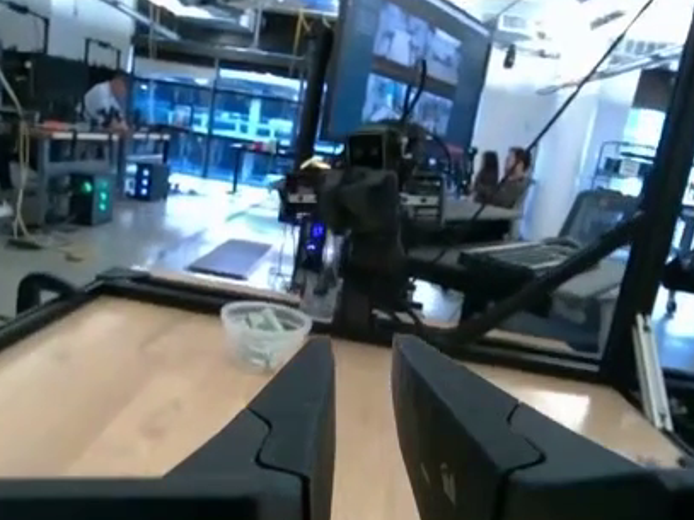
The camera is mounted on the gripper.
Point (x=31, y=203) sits 4.01 m from the camera.
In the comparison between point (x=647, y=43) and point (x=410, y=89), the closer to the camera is point (x=410, y=89).
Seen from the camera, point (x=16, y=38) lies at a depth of 4.64 m.
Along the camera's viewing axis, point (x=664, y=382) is 0.71 m out.
